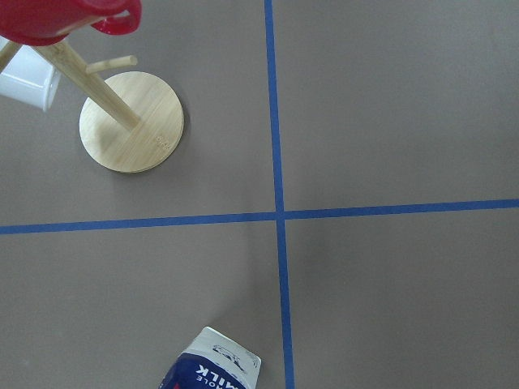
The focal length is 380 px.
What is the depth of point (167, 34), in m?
0.485
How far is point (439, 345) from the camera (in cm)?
41.9
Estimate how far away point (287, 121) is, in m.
0.463
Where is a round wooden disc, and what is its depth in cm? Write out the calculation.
Position in the image: (123, 150)
Edges: (95, 160), (169, 86)
Size in pixels = √((169 − 95)² + (160 − 86)²) = 105 px
Actual size ≈ 12.6 cm
Depth = focal length × actual size ÷ size in pixels = 380 × 12.6 ÷ 105 = 45.6 cm
